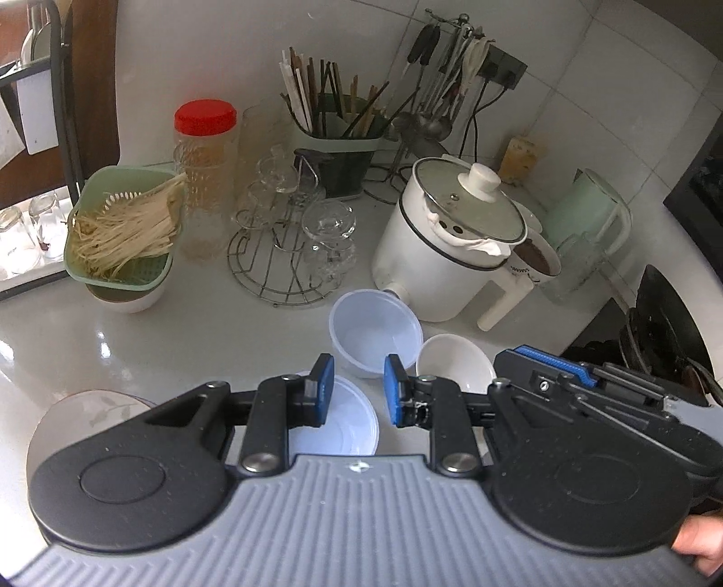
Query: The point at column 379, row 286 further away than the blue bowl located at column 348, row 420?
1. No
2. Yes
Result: 2.
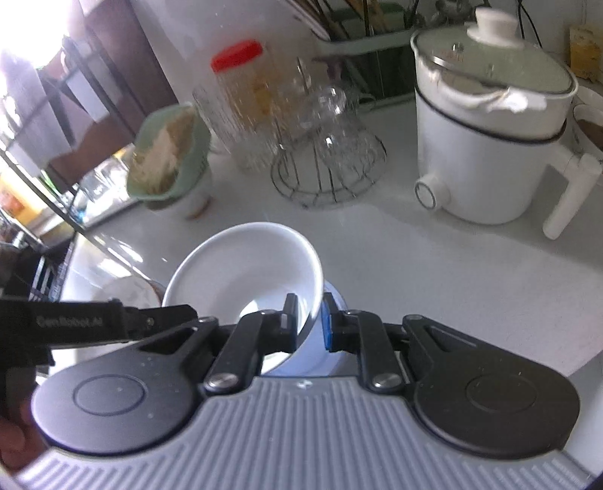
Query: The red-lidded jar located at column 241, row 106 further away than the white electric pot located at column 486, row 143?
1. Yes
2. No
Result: 1.
